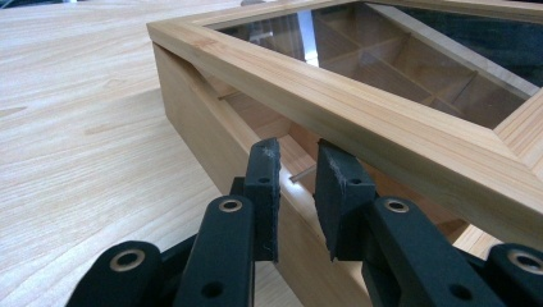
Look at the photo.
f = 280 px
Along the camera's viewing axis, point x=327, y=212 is 8.7 centimetres out.
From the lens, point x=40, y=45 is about 29.9 centimetres away.
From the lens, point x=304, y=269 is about 13.3 centimetres away.
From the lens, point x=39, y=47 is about 29.5 centimetres away.
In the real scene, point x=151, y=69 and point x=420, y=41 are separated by 26.8 centimetres, point to point.
